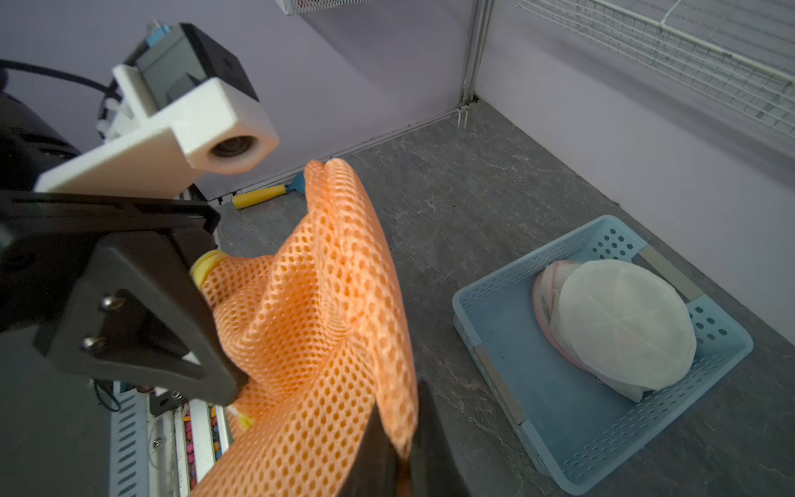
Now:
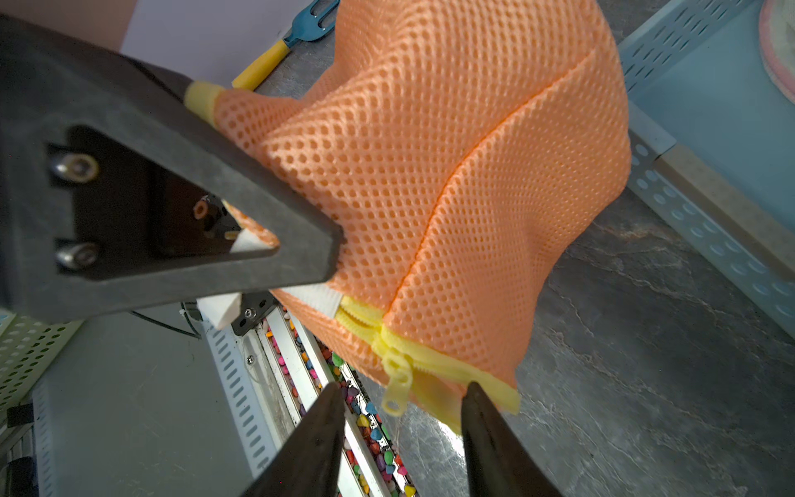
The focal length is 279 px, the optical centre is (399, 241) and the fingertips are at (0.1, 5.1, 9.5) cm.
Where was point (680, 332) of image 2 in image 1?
[486, 456]
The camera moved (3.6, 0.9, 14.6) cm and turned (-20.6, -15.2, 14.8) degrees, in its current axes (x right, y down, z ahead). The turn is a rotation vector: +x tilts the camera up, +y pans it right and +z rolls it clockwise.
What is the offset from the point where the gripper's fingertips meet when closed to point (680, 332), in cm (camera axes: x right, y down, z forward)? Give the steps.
Match in image 1: (486, 456)
Lens distortion: small
Without the rotation = (486, 456) rotated by (20.6, 15.2, -14.8) degrees = (592, 309)
Parallax in x = 592 − 680 = -88 px
Pixels from centre = 592 − 399 = 193 px
Depth = (focal length × move right − pixels from centre × move ahead) / parallax = (279 × 3.6 − 193 × 14.6) / (-88) = (1004.4 − 2817.8) / (-88) = -1813.4 / (-88) = 20.6 cm
Right of the camera ≈ 20.8 cm
Down from the camera ≈ 6.3 cm
Offset = (right, down, depth) − fingertips = (20.8, 6.3, 20.6) − (0.1, 5.1, 9.5) = (20.7, 1.2, 11.1) cm
Would the fingertips close on that exact spot? no
